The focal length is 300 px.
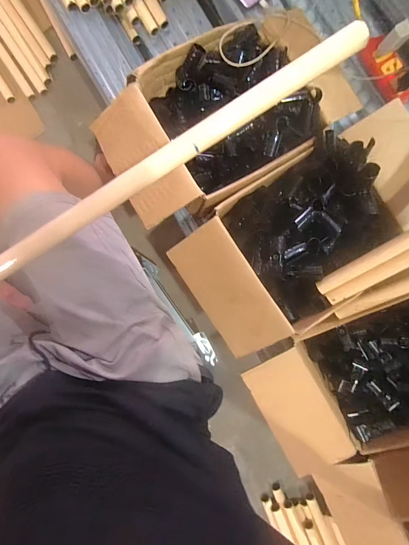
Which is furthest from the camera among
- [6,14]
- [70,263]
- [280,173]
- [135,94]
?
[6,14]

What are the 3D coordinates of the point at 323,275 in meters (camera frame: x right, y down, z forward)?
(0.227, 0.006, 0.610)

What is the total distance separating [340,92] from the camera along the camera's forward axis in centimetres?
66.5

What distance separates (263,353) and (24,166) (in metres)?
0.611

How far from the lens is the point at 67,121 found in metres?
0.859

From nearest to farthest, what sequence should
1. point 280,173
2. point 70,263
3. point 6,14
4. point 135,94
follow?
1. point 70,263
2. point 135,94
3. point 280,173
4. point 6,14

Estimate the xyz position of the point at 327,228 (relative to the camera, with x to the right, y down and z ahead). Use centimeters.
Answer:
(24.1, -8.8, 62.3)

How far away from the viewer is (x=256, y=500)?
88.7cm

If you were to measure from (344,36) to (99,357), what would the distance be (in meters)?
0.439

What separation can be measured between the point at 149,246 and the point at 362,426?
0.679 meters

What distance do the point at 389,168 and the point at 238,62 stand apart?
0.370 metres

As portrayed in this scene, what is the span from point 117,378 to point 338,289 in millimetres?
444

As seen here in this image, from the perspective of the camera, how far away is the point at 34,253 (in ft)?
1.122

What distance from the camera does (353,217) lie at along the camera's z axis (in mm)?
619

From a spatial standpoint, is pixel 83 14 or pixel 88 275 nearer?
pixel 88 275

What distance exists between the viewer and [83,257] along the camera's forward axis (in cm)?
35.1

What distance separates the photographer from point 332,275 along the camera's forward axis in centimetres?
60.4

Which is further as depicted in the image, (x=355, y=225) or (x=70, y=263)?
(x=355, y=225)

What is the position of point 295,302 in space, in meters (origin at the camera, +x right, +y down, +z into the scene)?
(0.179, 0.058, 0.626)

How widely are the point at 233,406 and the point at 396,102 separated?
2.711 feet

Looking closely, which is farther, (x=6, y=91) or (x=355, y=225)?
(x=6, y=91)

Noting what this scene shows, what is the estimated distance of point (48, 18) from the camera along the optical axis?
820mm

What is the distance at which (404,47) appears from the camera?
694 mm
